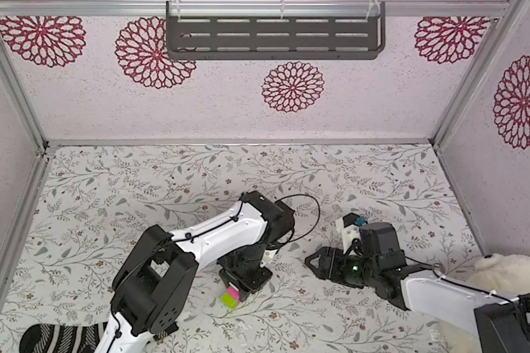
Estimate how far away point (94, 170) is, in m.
1.180
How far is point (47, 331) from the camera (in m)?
0.875
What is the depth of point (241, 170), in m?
1.179
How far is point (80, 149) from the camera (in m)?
1.230
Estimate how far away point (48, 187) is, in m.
1.143
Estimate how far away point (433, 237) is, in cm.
103.7
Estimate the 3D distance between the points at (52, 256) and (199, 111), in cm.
54.7
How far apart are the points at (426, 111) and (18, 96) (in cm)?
113.1
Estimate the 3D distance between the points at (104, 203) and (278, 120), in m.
0.547
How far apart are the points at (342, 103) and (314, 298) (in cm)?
56.7
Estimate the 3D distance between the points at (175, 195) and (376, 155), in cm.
58.9
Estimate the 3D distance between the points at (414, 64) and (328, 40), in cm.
28.8
